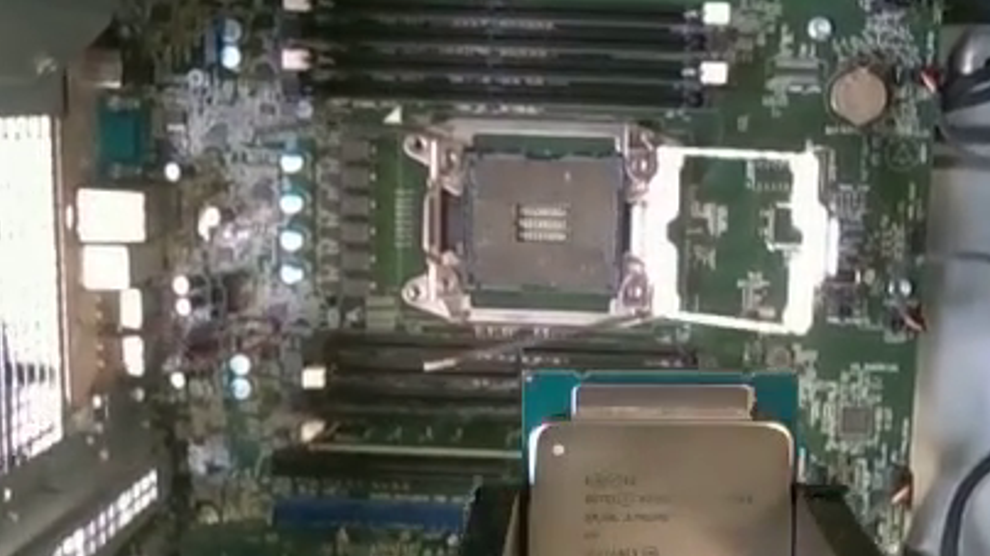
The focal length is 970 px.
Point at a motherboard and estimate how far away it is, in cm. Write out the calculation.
Pixel: (437, 184)
Edges: (153, 280), (920, 280)
Size in the image = 920 - 153 = 767 px
Physical size ≈ 28.7 cm
Depth = focal length * physical size / size in the image = 970 * 28.7 / 767 = 36.3 cm
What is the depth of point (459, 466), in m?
0.372
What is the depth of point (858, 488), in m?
0.374
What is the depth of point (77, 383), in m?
0.340
